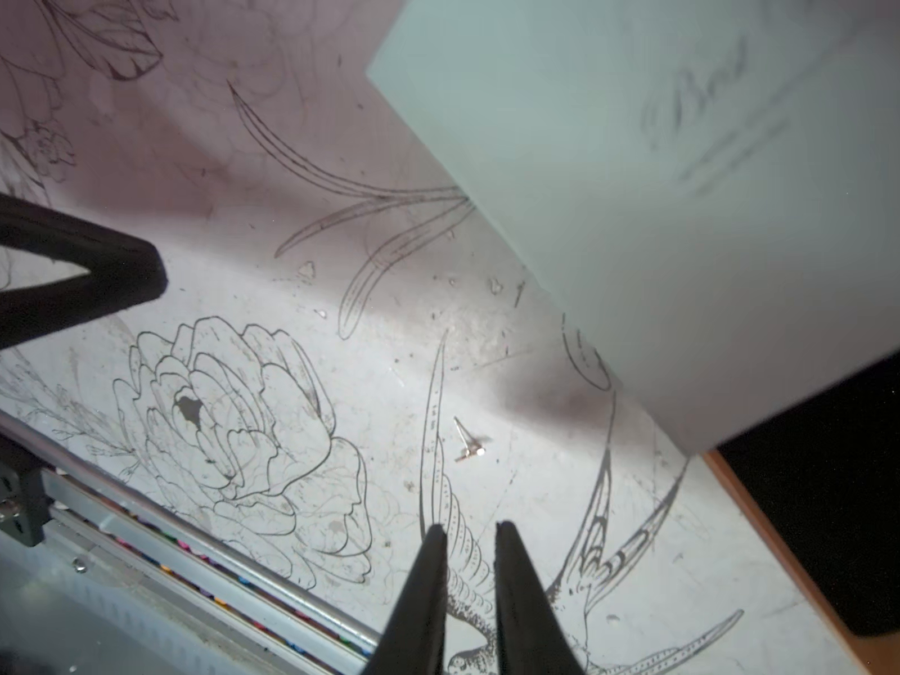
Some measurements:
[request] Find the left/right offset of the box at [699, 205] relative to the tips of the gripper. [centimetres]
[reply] 3.6 centimetres right, more or less.
